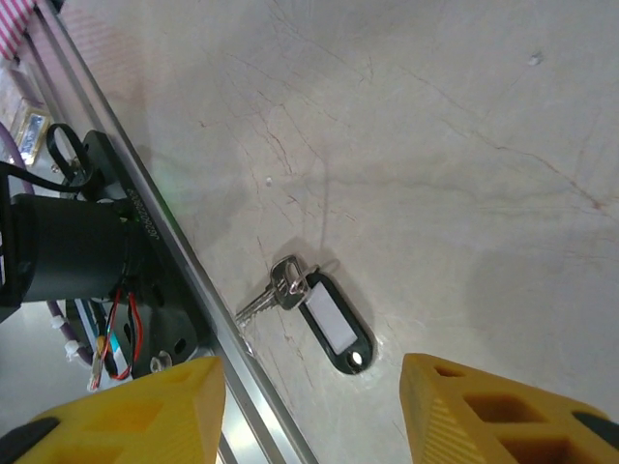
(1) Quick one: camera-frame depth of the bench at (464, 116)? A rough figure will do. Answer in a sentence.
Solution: The camera sees the bench at (464, 116) at a depth of 14 cm.
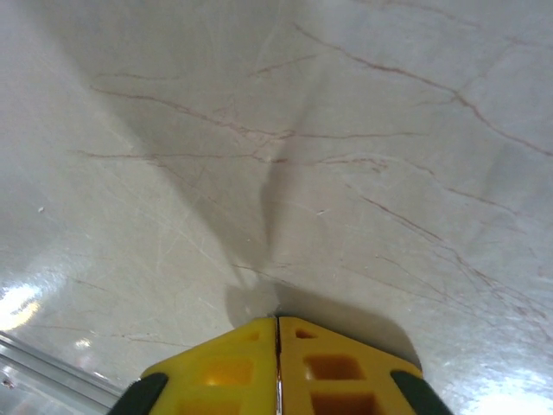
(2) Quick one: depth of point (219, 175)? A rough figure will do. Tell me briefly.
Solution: The camera sees point (219, 175) at a depth of 8 cm.
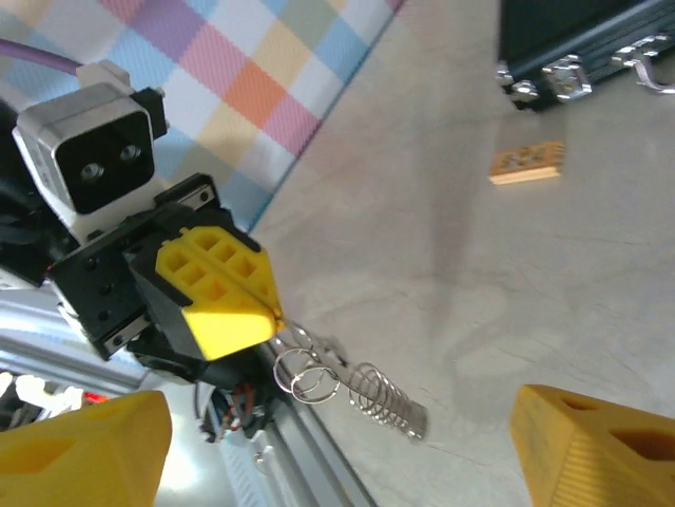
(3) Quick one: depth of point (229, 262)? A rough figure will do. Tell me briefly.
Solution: The camera sees point (229, 262) at a depth of 19 cm.
